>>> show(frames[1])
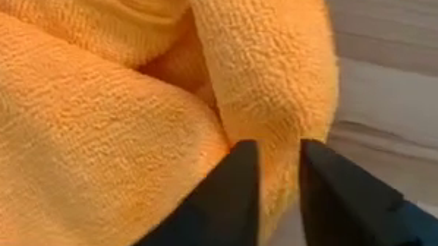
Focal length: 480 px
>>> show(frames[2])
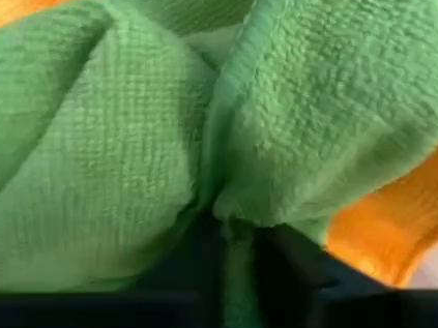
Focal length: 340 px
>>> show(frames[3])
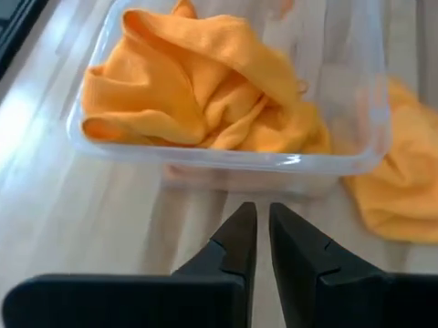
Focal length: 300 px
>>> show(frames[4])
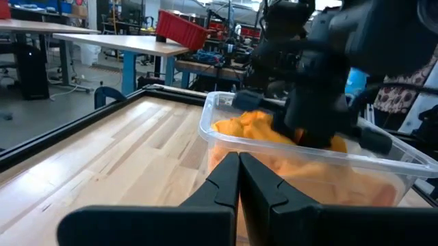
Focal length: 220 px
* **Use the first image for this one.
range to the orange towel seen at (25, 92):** 0.15 m.
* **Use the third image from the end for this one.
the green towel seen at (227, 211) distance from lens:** 0.09 m.
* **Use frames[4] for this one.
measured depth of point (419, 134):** 0.75 m.
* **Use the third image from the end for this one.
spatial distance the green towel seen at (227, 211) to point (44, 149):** 0.05 m.
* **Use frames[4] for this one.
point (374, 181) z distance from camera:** 0.23 m.
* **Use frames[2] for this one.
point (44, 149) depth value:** 0.08 m.
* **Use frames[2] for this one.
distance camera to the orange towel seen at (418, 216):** 0.12 m.
